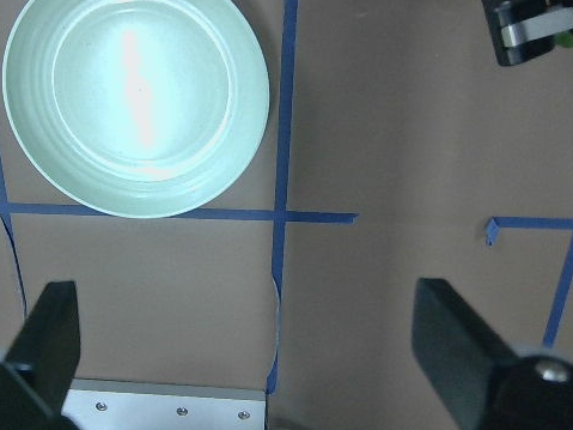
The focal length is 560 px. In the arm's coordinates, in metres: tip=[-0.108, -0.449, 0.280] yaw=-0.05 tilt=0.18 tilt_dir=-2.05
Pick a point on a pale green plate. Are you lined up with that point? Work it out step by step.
Pale green plate: at (135, 86)
Spot straight below the gripper: (254, 79)
Offset right in the image ≈ -0.090 m
Offset up in the image ≈ -0.008 m
Image right, in the arm's axes = (cos(yaw), sin(yaw)) = (cos(-0.05), sin(-0.05)) = (0.999, -0.050)
Image up, in the arm's axes = (-sin(yaw), cos(yaw)) = (0.050, 0.999)
Move = offset right × image right + offset up × image up = -0.090 × (0.999, -0.050) + (-0.008) × (0.050, 0.999) = (-0.090, -0.003) m
New position = tip + move = (-0.108, -0.449) + (-0.090, -0.003) = (-0.198, -0.452) m
Distance to move = √((-0.090)² + (-0.003)²) = 0.090 m
Lined up (within 0.02 m)? 0.090 ≥ 0.02, so no
